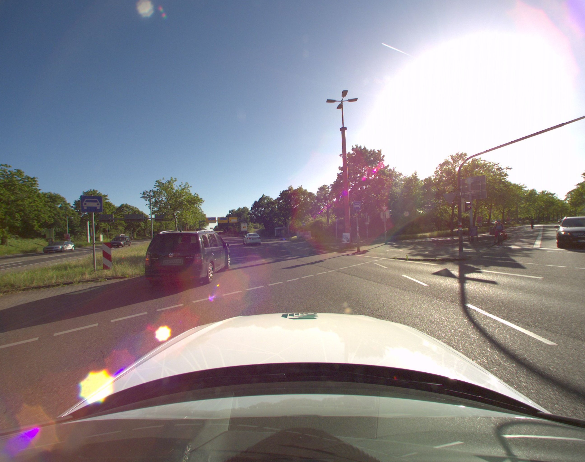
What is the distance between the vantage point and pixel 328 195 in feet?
124

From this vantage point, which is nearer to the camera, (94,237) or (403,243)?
(403,243)

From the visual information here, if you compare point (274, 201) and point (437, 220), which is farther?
point (274, 201)

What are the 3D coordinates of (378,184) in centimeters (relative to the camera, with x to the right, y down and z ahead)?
(1141, -616, 3052)

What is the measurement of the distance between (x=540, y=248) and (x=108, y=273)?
67.3 feet

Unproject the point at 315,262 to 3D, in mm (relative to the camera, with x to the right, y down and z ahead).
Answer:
(893, 1529, 10242)

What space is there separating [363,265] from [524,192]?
7749 cm

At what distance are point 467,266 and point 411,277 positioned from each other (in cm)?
318

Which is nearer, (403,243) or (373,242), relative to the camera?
(403,243)

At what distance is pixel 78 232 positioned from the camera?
59516 mm

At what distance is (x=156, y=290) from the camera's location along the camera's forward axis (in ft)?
19.5

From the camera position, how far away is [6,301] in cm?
539

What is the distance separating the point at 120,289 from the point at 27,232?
57811 millimetres

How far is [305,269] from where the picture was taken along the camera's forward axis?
27.8ft

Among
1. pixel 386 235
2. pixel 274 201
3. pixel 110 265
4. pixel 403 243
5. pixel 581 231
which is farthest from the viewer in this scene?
pixel 274 201

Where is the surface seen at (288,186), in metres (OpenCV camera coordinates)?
(-1.83, -9.41, 47.97)

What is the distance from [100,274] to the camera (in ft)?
25.2

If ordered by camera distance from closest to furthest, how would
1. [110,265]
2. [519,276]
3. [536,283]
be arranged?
1. [536,283]
2. [519,276]
3. [110,265]

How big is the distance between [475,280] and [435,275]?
3.24 feet

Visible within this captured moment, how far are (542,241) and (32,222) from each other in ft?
217

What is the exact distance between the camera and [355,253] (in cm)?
1384

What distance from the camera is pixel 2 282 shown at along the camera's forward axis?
6285mm

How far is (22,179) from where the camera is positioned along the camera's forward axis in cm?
3544
